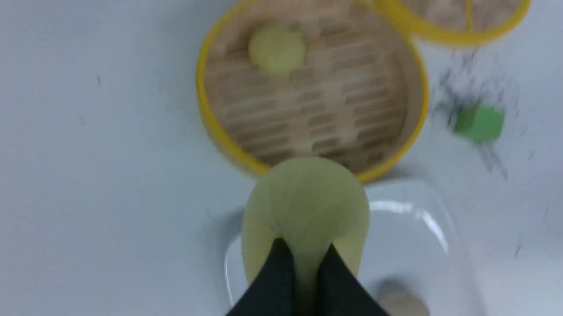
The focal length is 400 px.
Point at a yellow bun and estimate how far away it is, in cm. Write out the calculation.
Pixel: (276, 47)
Opposite edges: (249, 50), (305, 50)
Size in the image = 305 − 249 = 56 px
True size ≈ 5.9 cm
Distance = focal length × true size ÷ size in the image = 400 × 5.9 ÷ 56 = 42.1 cm
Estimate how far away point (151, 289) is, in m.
0.372
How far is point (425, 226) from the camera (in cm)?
42.4
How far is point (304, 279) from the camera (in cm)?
9.8
